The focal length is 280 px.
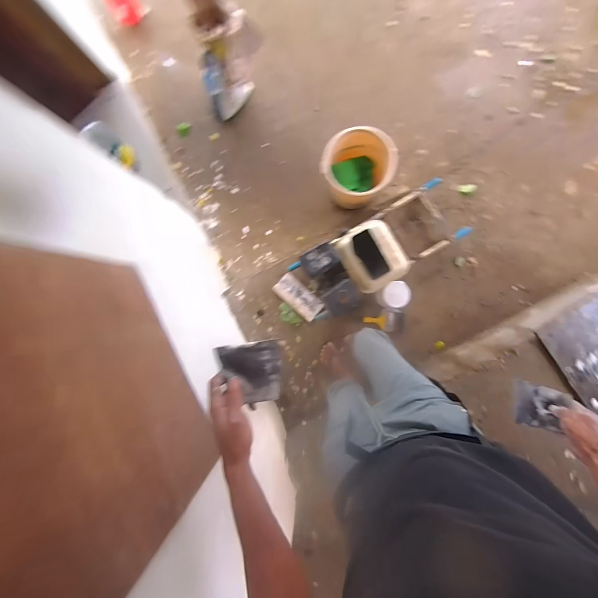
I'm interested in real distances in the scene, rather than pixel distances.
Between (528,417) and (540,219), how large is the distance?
1.131 metres

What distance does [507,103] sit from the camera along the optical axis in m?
1.424

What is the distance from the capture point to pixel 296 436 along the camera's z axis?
1.301 m

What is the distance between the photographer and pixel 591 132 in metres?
1.396

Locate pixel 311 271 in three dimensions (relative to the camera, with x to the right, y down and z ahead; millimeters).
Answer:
(44, -99, 1001)

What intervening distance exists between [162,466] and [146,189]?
102.0 centimetres

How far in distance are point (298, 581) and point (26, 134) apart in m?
1.012

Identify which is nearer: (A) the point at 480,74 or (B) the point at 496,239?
(B) the point at 496,239

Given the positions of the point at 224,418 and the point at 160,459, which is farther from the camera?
the point at 160,459

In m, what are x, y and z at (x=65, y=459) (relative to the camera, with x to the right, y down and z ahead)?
(-0.295, 0.202, 0.351)

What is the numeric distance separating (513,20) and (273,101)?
1.308 meters

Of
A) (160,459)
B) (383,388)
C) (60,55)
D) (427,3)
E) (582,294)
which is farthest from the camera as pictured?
(427,3)

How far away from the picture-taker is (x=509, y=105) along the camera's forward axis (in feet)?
4.644

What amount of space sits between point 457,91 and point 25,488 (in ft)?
7.122

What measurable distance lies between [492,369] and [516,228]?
70.3 cm

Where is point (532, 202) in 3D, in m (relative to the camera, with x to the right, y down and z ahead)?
(1.091, -0.452, 1.303)

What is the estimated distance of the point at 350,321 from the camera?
1373 millimetres

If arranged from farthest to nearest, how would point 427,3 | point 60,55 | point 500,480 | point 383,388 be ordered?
point 427,3, point 60,55, point 383,388, point 500,480

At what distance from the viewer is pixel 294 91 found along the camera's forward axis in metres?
1.428

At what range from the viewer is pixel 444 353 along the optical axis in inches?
51.40

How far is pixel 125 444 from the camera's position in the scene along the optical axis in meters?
0.458

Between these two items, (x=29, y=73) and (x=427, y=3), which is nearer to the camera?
(x=29, y=73)

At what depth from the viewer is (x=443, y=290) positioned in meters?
1.317
